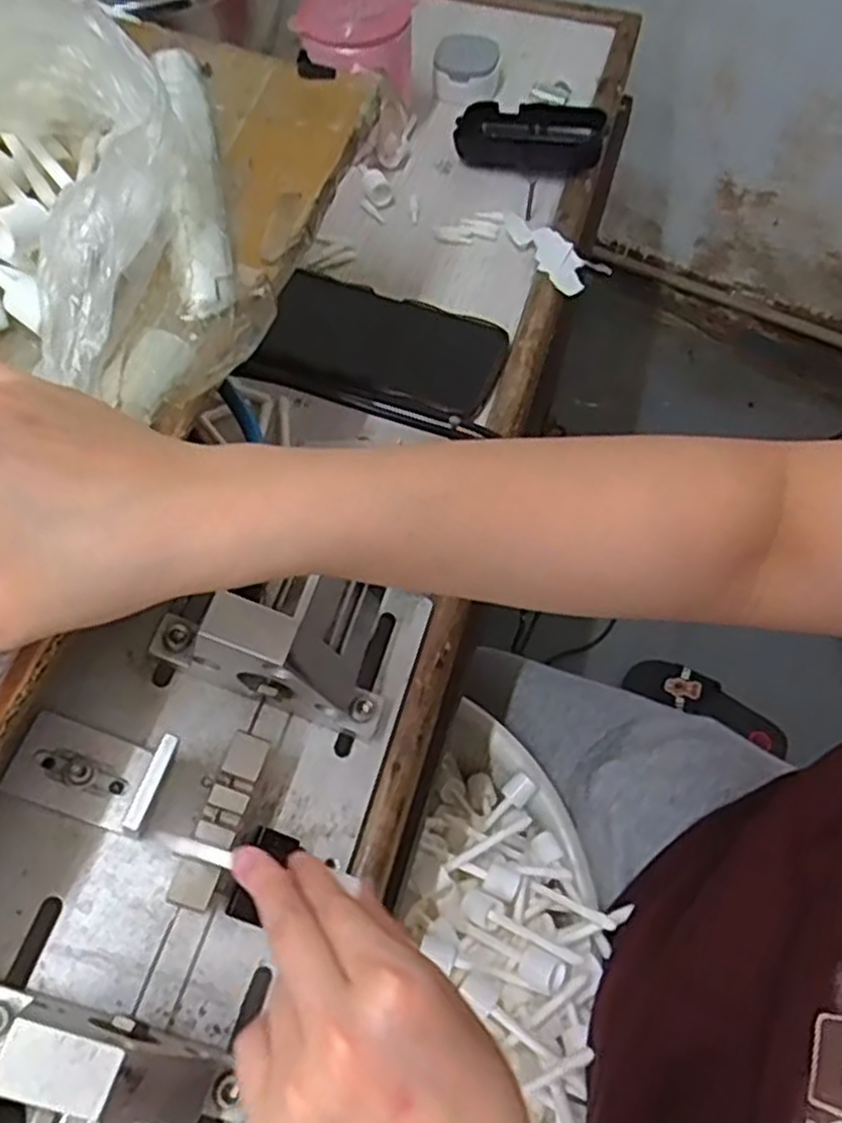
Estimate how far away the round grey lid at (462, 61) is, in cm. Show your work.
Edge pixels: (433, 58), (500, 58)
Physical size ≈ 5.5 cm
Size in pixels = 500 − 433 = 67 px
Focal length ≈ 790 px
Depth = focal length × physical size ÷ size in pixels = 790 × 5.5 ÷ 67 = 64.9 cm
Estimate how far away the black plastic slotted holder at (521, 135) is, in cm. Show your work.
Edge pixels: (453, 136), (603, 142)
Physical size ≈ 11.5 cm
Size in pixels = √((603 − 453)² + (142 − 136)²) = 150 px
Depth = focal length × physical size ÷ size in pixels = 790 × 11.5 ÷ 150 = 60.6 cm
